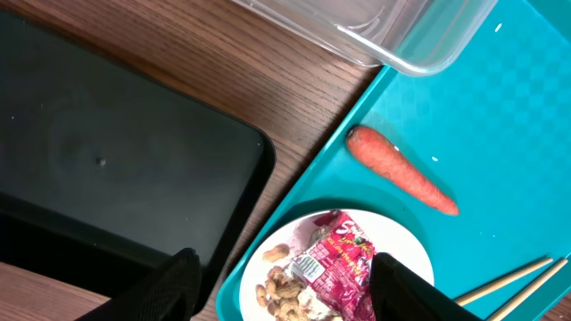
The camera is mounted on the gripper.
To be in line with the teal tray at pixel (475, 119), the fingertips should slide 16.7 cm to the right.
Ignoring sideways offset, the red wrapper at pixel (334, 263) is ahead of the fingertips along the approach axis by 12.6 cm.
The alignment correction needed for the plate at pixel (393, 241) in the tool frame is 10.0 cm to the right and 11.3 cm down.
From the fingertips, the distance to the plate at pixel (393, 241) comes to 20.4 cm.
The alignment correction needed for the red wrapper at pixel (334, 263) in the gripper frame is 4.4 cm to the right and 12.9 cm down.
